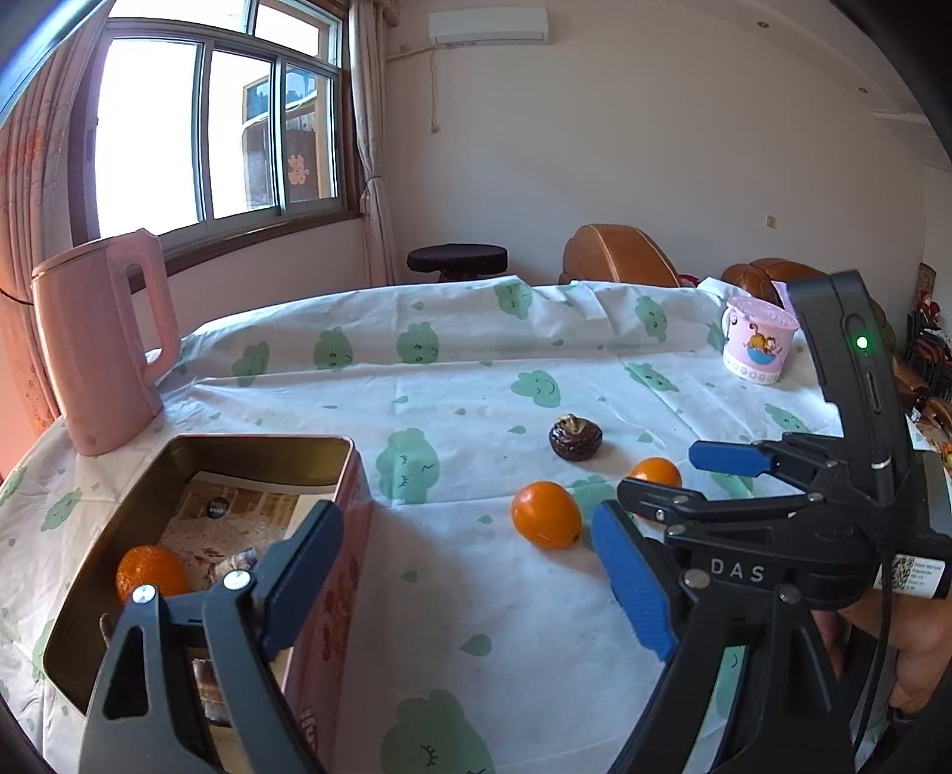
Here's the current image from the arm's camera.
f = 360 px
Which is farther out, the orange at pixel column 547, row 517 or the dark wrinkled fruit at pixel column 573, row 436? the dark wrinkled fruit
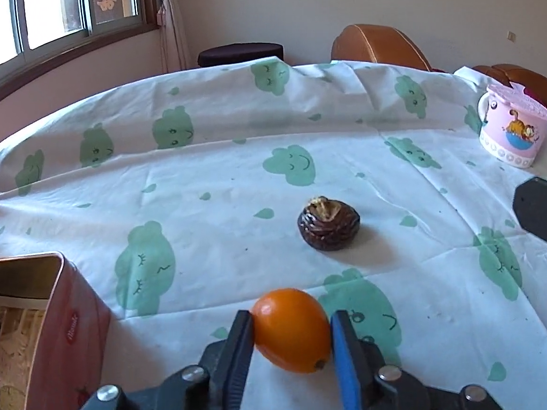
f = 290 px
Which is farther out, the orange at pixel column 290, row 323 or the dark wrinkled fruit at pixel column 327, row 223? the dark wrinkled fruit
